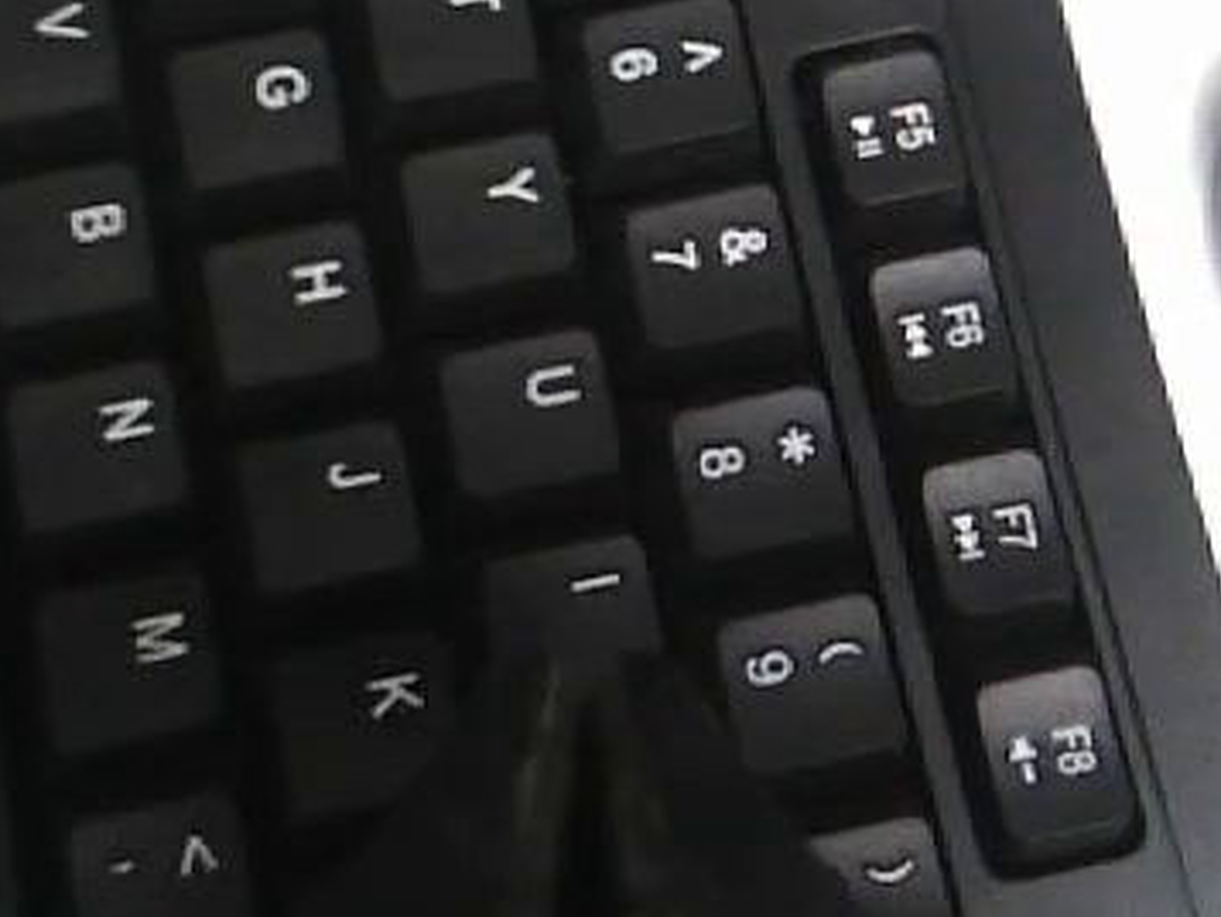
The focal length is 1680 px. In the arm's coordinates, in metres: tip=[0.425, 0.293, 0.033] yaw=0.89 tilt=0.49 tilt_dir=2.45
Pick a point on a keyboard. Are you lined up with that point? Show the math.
Keyboard: pixel (271, 186)
Where the gripper would land: (571, 823)
Offset right in the image ≈ -0.028 m
Offset up in the image ≈ 0.056 m
Image right, in the arm's axes = (cos(yaw), sin(yaw)) = (cos(0.89), sin(0.89)) = (0.629, 0.777)
Image up, in the arm's axes = (-sin(yaw), cos(yaw)) = (-0.777, 0.629)
Move = offset right * image right + offset up * image up = -0.028 * (0.629, 0.777) + 0.056 * (-0.777, 0.629) = (-0.061, 0.013) m
Target = tip + move = (0.425, 0.293) + (-0.061, 0.013) = (0.364, 0.306) m
Length of the move = sqrt((-0.061)^2 + 0.013^2) = 0.062 m
Lined up (within 0.02 m)? 0.062 >= 0.02, so no
